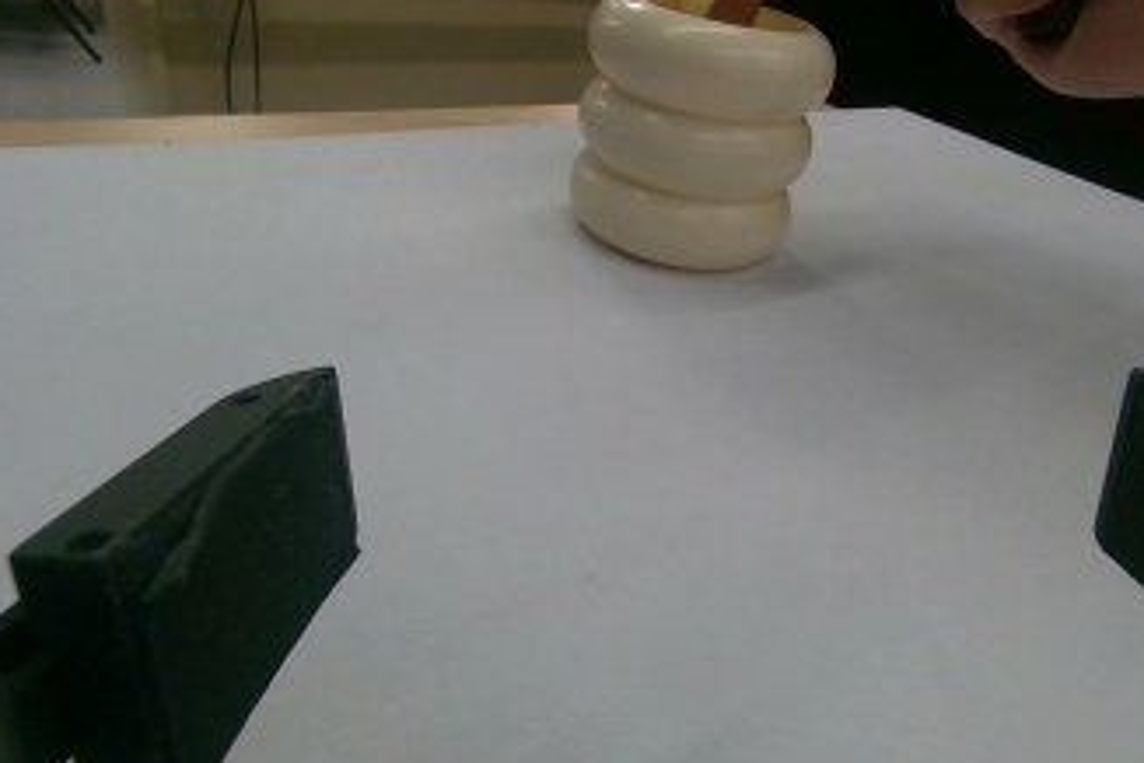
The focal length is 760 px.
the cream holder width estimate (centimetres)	9.6
